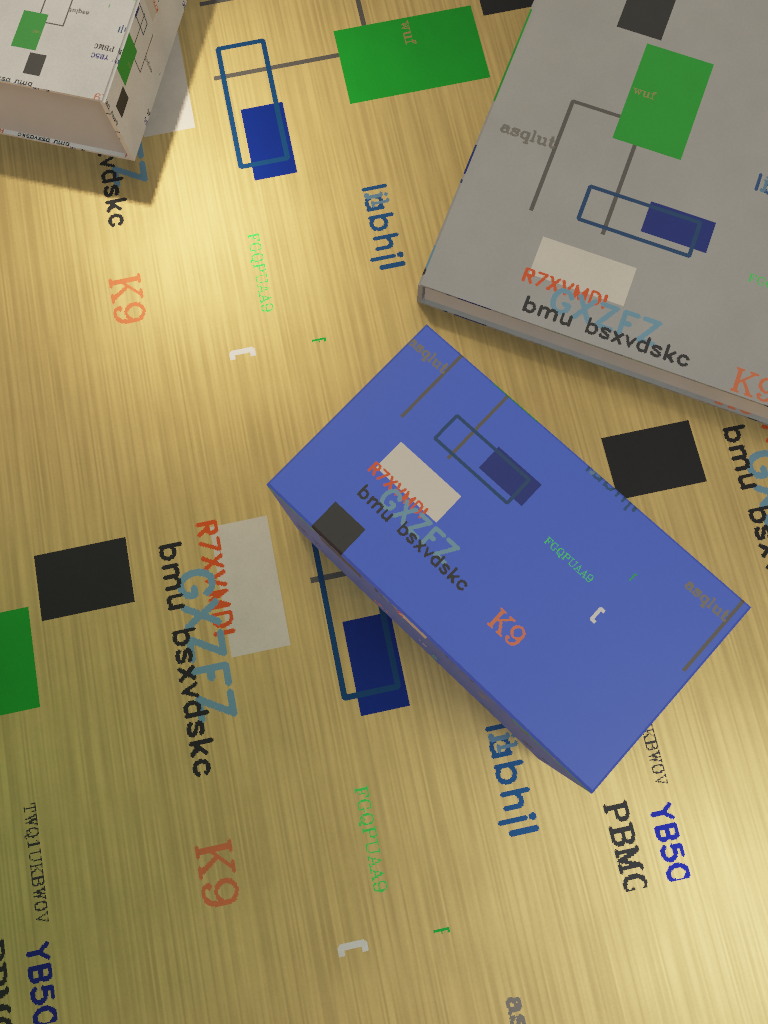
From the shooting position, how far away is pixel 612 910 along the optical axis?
0.878 ft

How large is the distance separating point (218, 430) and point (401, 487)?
113 millimetres

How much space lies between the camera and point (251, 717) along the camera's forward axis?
0.924ft

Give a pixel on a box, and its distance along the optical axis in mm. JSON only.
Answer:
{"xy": [507, 558], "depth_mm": 215}

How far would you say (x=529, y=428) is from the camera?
0.222 m

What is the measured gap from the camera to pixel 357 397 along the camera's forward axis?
22.4cm

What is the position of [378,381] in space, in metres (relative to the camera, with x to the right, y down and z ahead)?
(-0.002, -0.039, 0.225)

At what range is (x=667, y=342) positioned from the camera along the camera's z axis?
0.292 meters

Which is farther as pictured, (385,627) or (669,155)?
(669,155)

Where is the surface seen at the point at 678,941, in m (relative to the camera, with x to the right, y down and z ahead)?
(0.103, 0.150, 0.265)

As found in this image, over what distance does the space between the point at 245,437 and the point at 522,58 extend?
197 mm

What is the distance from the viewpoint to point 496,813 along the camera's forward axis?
27.4 centimetres

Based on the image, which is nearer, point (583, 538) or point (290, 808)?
point (583, 538)

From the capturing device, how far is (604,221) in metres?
0.303

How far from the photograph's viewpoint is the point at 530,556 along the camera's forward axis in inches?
8.46

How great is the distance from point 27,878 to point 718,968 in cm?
24.6

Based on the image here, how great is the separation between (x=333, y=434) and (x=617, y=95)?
0.208m

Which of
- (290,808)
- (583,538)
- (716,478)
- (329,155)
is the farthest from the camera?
(329,155)
